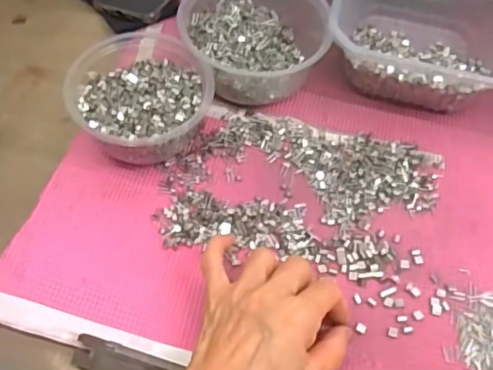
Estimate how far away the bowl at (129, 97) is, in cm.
46.1
